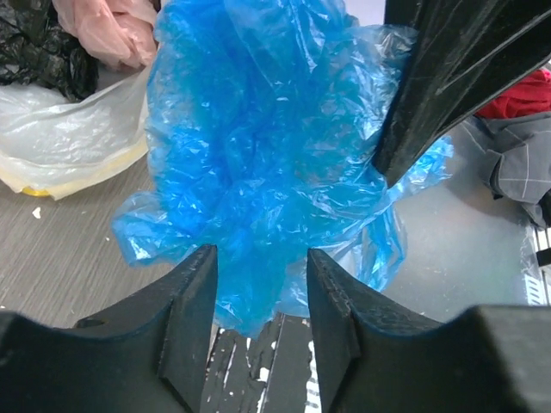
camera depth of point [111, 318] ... 2.9 inches.
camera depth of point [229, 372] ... 13.4 inches.
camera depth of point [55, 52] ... 13.7 inches.
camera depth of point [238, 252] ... 5.8 inches.
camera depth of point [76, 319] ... 11.9 inches.
